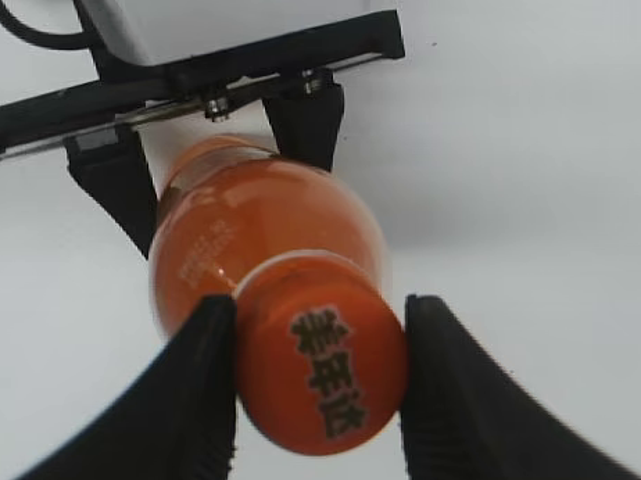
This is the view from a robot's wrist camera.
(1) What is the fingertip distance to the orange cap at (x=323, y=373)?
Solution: 0.013 m
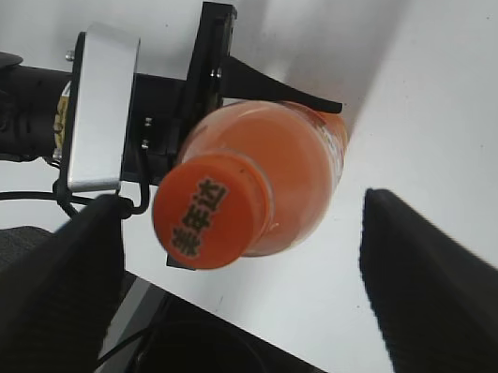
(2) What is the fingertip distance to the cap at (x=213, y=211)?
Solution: 0.009 m
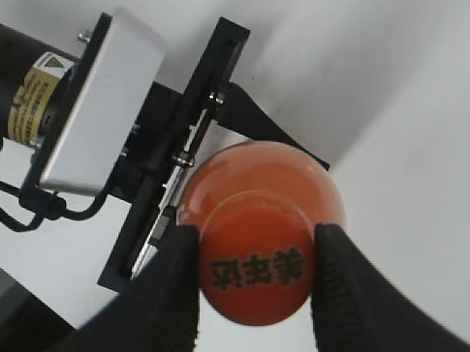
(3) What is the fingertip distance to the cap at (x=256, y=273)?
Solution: 0.008 m
